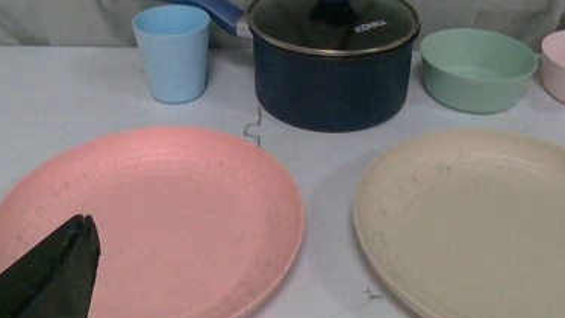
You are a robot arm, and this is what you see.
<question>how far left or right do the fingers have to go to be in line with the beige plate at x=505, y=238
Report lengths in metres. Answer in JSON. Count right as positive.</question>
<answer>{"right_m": 0.161}</answer>
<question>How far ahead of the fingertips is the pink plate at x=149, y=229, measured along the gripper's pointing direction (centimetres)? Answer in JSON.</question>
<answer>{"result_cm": 27.1}</answer>
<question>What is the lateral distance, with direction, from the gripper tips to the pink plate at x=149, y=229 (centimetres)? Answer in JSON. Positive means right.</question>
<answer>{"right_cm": -10.6}</answer>
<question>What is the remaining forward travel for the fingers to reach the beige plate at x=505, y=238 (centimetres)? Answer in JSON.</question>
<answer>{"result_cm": 25.7}</answer>
